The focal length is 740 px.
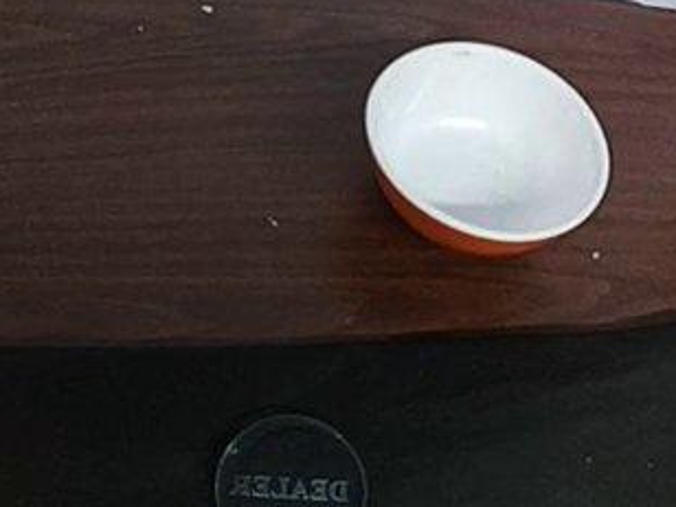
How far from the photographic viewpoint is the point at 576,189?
0.33 meters

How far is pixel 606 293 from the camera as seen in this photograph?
0.36 m

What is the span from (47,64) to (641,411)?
36.2 cm

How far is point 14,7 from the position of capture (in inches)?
16.20

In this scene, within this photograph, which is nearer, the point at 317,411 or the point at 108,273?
the point at 317,411

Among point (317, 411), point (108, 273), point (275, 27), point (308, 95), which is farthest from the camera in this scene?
point (275, 27)

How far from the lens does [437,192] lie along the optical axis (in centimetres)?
36.3

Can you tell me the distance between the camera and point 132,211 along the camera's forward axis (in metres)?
0.35

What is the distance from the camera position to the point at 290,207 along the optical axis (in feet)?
1.19

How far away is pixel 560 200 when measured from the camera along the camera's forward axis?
1.095 ft

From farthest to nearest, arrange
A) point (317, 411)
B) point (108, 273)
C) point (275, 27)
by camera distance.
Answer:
point (275, 27) > point (108, 273) > point (317, 411)

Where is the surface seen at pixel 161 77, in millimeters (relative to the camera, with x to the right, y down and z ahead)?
(-99, -96, 396)

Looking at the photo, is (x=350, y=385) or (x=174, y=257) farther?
(x=174, y=257)

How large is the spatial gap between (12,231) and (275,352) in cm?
14.2

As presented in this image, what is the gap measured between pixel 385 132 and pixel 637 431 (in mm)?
182

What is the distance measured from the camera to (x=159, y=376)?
0.999ft

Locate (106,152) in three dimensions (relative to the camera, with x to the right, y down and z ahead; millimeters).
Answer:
(-120, -51, 366)

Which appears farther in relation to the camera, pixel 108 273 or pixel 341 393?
pixel 108 273

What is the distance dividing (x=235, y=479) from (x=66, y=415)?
0.248 feet

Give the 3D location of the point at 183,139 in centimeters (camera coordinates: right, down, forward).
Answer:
(-8.1, -5.8, 37.6)

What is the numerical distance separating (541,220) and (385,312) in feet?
0.27

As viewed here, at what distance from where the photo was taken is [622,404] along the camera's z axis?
0.31 metres

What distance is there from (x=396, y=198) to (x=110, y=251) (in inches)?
5.33
